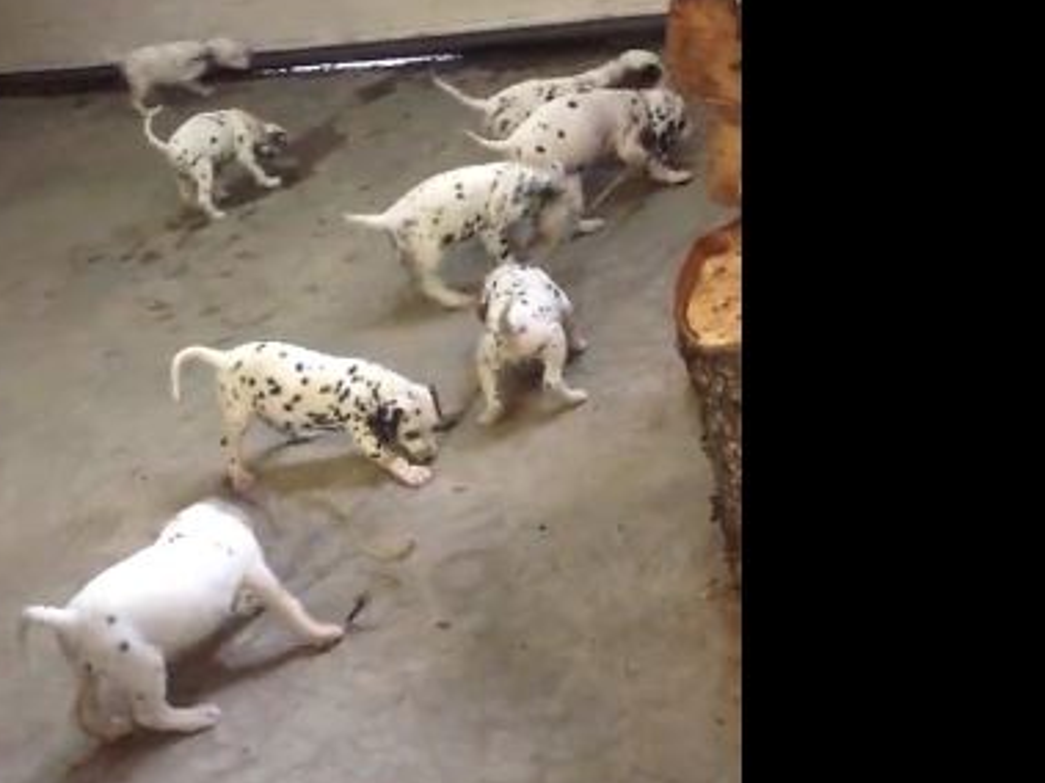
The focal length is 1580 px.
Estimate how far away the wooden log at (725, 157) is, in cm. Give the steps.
Opposite edges: (722, 107), (722, 206)
Real size ≈ 14.6 cm
Apparent size = 206 - 107 = 99 px
Depth = focal length * real size / apparent size = 1580 * 14.6 / 99 = 233.0 cm
